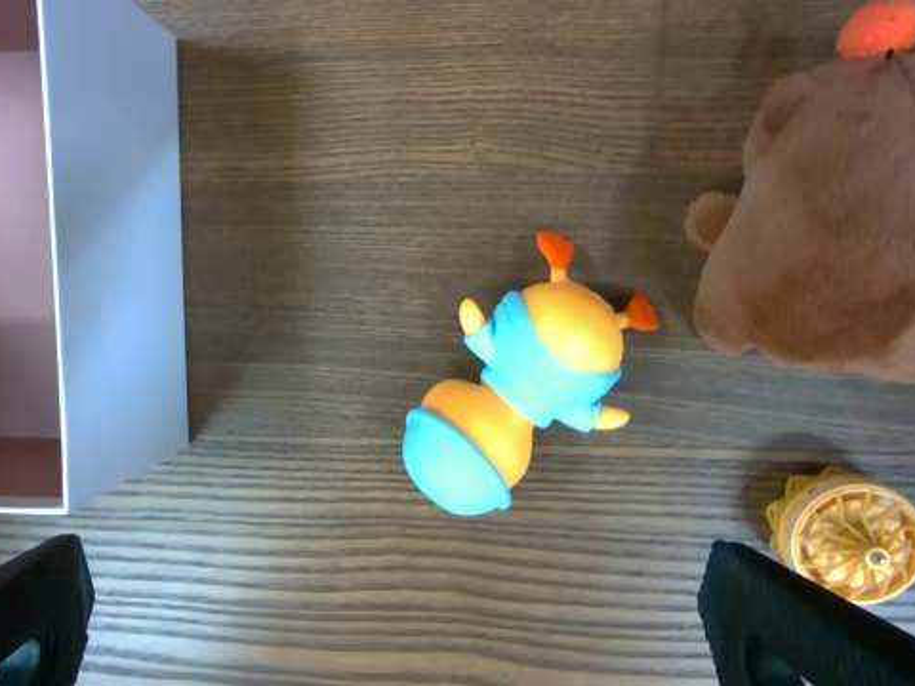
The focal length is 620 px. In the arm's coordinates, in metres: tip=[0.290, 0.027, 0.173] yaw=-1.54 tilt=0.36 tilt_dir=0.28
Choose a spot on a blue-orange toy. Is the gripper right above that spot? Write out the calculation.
Blue-orange toy: pixel (548, 343)
Where the gripper would land: (438, 398)
Gap right in the picture ≈ 0.041 m
Gap up in the picture ≈ 0.023 m
Picture right, in the arm's axes = (cos(yaw), sin(yaw)) = (cos(-1.54), sin(-1.54)) = (0.031, -1.000)
Picture up, in the arm's axes = (-sin(yaw), cos(yaw)) = (1.000, 0.031)
Move = gap right × picture right + gap up × picture up = 0.041 × (0.031, -1.000) + 0.023 × (1.000, 0.031) = (0.024, -0.040) m
Goal = tip + move = (0.290, 0.027) + (0.024, -0.040) = (0.314, -0.013) m
Distance to move = √(0.024² + (-0.040)²) = 0.047 m
Lined up (within 0.02 m)? 0.047 ≥ 0.02, so no
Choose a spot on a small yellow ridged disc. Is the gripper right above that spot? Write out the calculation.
Small yellow ridged disc: pixel (849, 530)
Where the gripper would land: (438, 398)
Gap right in the picture ≈ 0.163 m
Gap up in the picture ≈ -0.051 m
Picture right, in the arm's axes = (cos(yaw), sin(yaw)) = (cos(-1.54), sin(-1.54)) = (0.031, -1.000)
Picture up, in the arm's axes = (-sin(yaw), cos(yaw)) = (1.000, 0.031)
Move = gap right × picture right + gap up × picture up = 0.163 × (0.031, -1.000) + (-0.051) × (1.000, 0.031) = (-0.046, -0.165) m
Goal = tip + move = (0.290, 0.027) + (-0.046, -0.165) = (0.244, -0.138) m
Distance to move = √((-0.046)² + (-0.165)²) = 0.171 m
Lined up (within 0.02 m)? 0.171 ≥ 0.02, so no
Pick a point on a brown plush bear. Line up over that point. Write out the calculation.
Brown plush bear: pixel (856, 282)
Where the gripper would land: (438, 398)
Gap right in the picture ≈ 0.126 m
Gap up in the picture ≈ 0.045 m
Picture right, in the arm's axes = (cos(yaw), sin(yaw)) = (cos(-1.54), sin(-1.54)) = (0.031, -1.000)
Picture up, in the arm's axes = (-sin(yaw), cos(yaw)) = (1.000, 0.031)
Move = gap right × picture right + gap up × picture up = 0.126 × (0.031, -1.000) + 0.045 × (1.000, 0.031) = (0.049, -0.125) m
Goal = tip + move = (0.290, 0.027) + (0.049, -0.125) = (0.339, -0.098) m
Distance to move = √(0.049² + (-0.125)²) = 0.134 m
Lined up before the move (within 0.02 m)? 0.134 ≥ 0.02, so no
